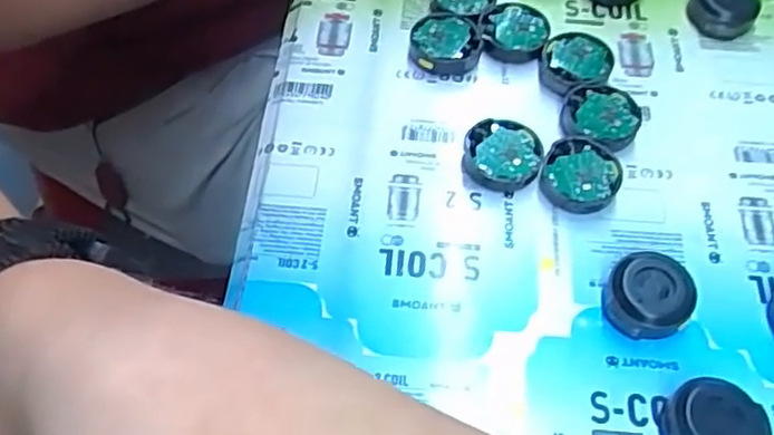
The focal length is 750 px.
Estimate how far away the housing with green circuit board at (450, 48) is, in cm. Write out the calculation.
Edge pixels: (409, 44), (482, 44)
Physical size ≈ 3.2 cm
Size in pixels = 482 - 409 = 73 px
Depth = focal length * physical size / size in pixels = 750 * 3.2 / 73 = 32.9 cm
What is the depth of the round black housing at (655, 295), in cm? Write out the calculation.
Edge pixels: (601, 295), (697, 295)
Physical size ≈ 3.4 cm
Size in pixels = 697 - 601 = 96 px
Depth = focal length * physical size / size in pixels = 750 * 3.4 / 96 = 26.6 cm
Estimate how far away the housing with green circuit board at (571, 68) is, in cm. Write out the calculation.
Edge pixels: (539, 63), (613, 63)
Physical size ≈ 3.2 cm
Size in pixels = 613 - 539 = 74 px
Depth = focal length * physical size / size in pixels = 750 * 3.2 / 74 = 32.4 cm
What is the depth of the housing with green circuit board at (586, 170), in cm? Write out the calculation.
Edge pixels: (540, 176), (622, 176)
Physical size ≈ 3.2 cm
Size in pixels = 622 - 540 = 82 px
Depth = focal length * physical size / size in pixels = 750 * 3.2 / 82 = 29.3 cm
